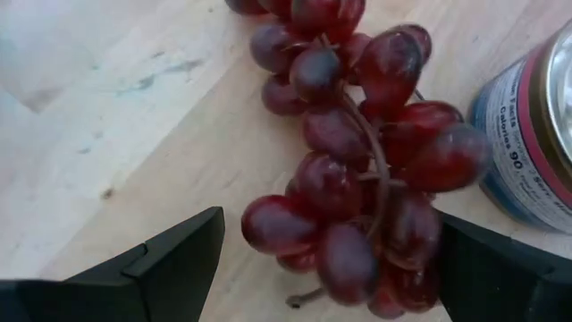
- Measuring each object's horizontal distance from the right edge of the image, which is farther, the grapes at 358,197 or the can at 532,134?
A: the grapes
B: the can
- A
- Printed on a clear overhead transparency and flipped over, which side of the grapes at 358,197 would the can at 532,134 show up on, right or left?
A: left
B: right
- A
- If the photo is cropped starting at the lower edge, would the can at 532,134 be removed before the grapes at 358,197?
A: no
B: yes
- A
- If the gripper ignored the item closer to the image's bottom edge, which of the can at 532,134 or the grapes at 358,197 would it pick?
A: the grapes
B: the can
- B
